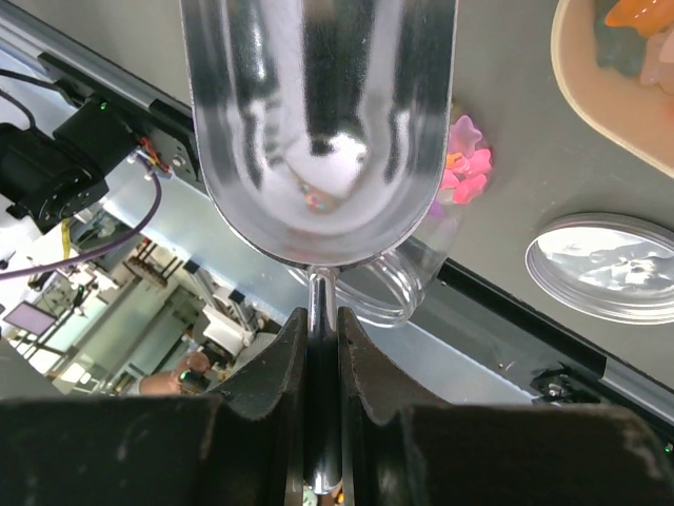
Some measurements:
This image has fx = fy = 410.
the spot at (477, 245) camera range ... 292 mm
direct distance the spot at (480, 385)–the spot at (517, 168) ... 376 mm
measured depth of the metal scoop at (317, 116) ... 90 mm
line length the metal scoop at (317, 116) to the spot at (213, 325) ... 1100 mm
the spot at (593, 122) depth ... 127 mm
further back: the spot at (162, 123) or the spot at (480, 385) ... The spot at (480, 385)
